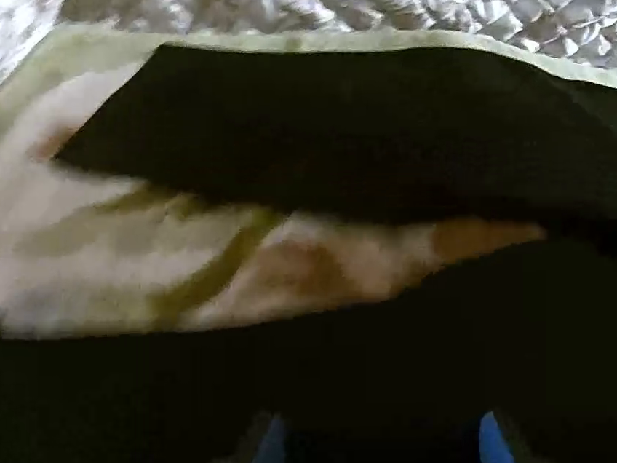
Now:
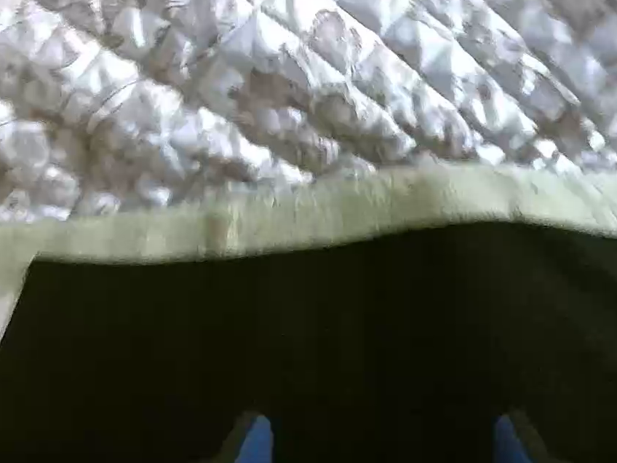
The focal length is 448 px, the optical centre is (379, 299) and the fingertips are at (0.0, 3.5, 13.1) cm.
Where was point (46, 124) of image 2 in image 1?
out of view
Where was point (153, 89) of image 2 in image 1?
out of view
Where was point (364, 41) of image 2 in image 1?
out of view
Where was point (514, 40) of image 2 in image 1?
out of view
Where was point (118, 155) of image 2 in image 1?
[227, 1]
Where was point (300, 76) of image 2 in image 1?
out of view
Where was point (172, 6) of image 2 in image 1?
out of view
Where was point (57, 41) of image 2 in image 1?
out of view
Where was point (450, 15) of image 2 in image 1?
out of view
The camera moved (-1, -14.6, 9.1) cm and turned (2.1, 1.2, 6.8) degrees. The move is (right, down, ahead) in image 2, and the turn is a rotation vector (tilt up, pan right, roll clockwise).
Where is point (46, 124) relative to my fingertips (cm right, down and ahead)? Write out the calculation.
Match in image 1: out of view, so can't triangulate
Depth ≈ 20.1 cm
Right of the camera ≈ -20.3 cm
Down from the camera ≈ -10.7 cm
From the fingertips = (right, down, depth) - fingertips = (-20.3, -10.7, 20.1) - (0.0, 3.5, 13.1) = (-20.3, -14.2, 7.0) cm
Between the fingers? no
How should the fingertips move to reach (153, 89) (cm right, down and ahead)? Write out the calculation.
Match in image 1: out of view, so can't triangulate
Depth ≈ 21.1 cm
Right of the camera ≈ -12.9 cm
Down from the camera ≈ -12.0 cm
From the fingertips = (right, down, depth) - fingertips = (-12.9, -12.0, 21.1) - (0.0, 3.5, 13.1) = (-12.9, -15.5, 8.0) cm
Between the fingers? no
